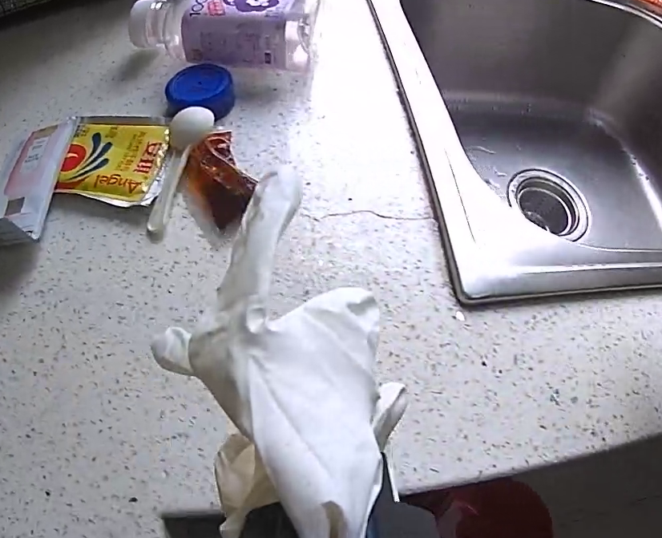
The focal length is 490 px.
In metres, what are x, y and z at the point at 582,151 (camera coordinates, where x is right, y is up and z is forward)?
(0.330, 0.165, 0.578)

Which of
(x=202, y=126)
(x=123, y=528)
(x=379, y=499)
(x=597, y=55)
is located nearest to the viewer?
(x=379, y=499)

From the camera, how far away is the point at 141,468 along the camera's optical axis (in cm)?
19.2

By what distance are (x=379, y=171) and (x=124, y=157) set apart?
0.151 m

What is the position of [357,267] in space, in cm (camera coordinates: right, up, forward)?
(1.3, 0.1, 24.6)

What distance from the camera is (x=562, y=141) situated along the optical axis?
58.3 cm

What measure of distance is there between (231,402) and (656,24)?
651 mm

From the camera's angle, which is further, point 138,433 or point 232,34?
point 232,34

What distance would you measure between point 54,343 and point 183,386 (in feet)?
0.247

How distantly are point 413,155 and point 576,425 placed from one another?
0.177m

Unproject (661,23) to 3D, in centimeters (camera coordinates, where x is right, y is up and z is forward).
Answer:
(40.6, 32.7, 45.6)

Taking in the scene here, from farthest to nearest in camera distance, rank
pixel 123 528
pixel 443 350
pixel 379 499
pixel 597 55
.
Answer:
pixel 597 55, pixel 443 350, pixel 123 528, pixel 379 499

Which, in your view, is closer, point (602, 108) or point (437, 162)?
point (437, 162)

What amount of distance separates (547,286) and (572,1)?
42.2 centimetres

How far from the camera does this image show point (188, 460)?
19.6cm

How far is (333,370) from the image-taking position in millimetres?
101

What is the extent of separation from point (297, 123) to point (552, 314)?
0.185 metres

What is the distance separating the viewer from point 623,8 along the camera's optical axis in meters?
0.457

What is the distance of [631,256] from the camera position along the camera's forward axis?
26.7 cm

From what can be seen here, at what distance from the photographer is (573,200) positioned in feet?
1.782

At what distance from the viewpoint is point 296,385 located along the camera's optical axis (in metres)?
0.096

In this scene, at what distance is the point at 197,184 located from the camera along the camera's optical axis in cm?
26.1

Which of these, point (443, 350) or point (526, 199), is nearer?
point (443, 350)
